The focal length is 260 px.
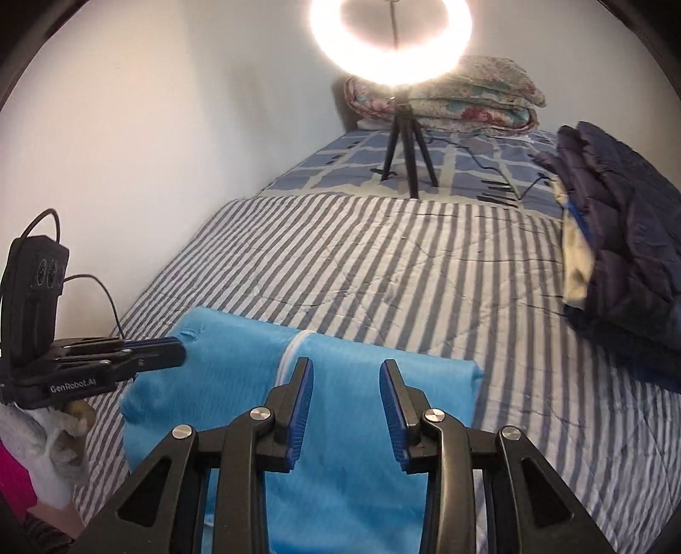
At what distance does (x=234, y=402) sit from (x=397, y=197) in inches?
16.59

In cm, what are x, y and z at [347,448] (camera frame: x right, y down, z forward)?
(0.5, 9.8, 14.8)

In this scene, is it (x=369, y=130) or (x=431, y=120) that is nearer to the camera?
(x=431, y=120)

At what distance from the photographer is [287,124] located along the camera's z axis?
671 mm

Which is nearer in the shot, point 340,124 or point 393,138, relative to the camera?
point 393,138

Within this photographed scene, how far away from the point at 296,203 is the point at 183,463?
1.601 ft

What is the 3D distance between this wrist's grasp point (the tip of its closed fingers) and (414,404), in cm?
5.3

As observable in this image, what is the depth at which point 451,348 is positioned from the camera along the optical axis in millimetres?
228

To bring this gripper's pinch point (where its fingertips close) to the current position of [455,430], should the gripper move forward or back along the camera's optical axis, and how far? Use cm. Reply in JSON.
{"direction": "back", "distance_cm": 6.2}

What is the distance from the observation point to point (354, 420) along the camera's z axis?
0.156 m

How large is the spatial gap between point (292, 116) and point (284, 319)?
0.712 m

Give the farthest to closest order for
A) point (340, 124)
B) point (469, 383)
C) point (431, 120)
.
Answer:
point (340, 124), point (431, 120), point (469, 383)

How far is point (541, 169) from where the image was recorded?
49.3cm

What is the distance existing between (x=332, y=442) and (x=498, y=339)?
18.2cm

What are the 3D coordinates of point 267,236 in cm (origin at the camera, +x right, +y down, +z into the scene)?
(-12.4, -9.9, 42.6)

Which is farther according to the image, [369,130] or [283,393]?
[369,130]

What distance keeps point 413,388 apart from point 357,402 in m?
0.081

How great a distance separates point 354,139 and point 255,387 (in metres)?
0.926

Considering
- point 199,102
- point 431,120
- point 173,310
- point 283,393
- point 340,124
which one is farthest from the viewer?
point 340,124

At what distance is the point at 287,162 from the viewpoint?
28.67 inches

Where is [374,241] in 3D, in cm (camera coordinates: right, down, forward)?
(4.7, -7.4, 35.9)

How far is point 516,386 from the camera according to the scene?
7.34 inches

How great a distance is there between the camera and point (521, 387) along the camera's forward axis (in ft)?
0.605

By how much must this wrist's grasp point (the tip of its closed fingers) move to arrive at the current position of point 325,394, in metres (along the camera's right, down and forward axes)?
(-0.011, 0.031, 0.040)

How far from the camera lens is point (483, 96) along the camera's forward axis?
61.7 centimetres

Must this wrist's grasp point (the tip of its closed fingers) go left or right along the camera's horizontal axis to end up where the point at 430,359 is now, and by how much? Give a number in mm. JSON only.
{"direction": "right", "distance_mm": 69}

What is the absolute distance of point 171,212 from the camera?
1.488 feet
